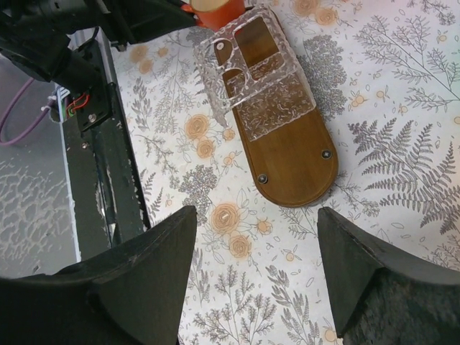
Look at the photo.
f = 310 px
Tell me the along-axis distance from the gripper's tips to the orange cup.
About 302 millimeters
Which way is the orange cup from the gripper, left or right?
Left
